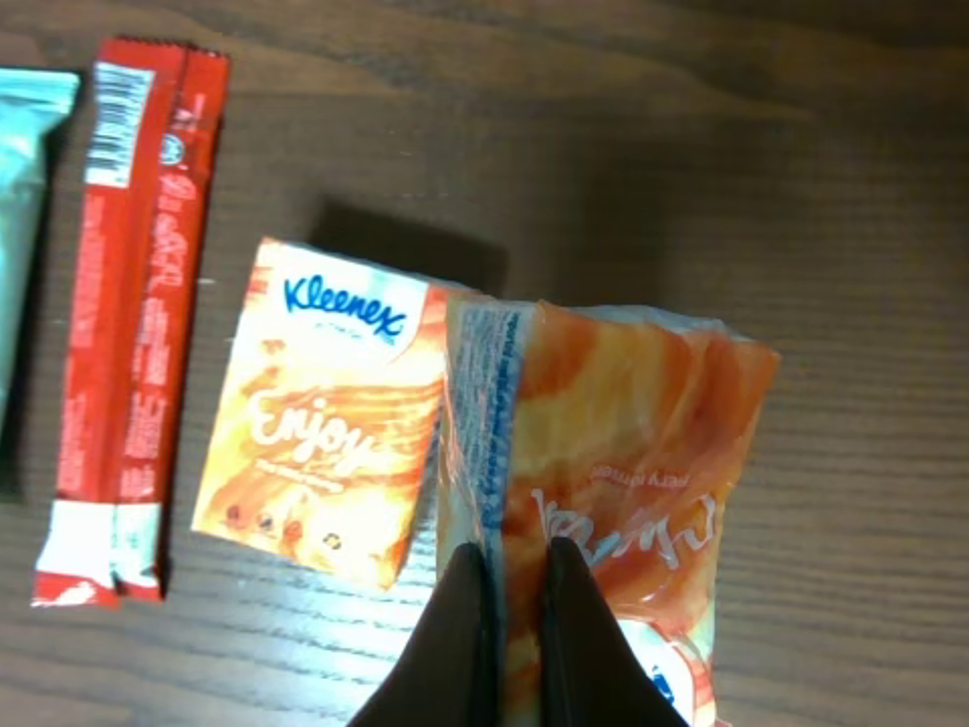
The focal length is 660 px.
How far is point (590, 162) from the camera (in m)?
0.173
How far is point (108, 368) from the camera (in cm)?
17.0
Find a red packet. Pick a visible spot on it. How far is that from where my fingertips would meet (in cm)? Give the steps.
Where the fingertips would meet: at (505, 601), depth ≈ 9.5 cm
Red packet: at (160, 79), depth ≈ 17.2 cm
Forward = object depth - fingertip depth = 17.2 - 9.5 = 7.7 cm
Right of the fingertips ≈ -9.1 cm
Down from the fingertips ≈ -10.9 cm
Distance = √(forward² + right² + down²) = √(7.7² + (-9.1)² + (-10.9)²) = 16.2 cm
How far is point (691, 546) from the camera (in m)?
0.118
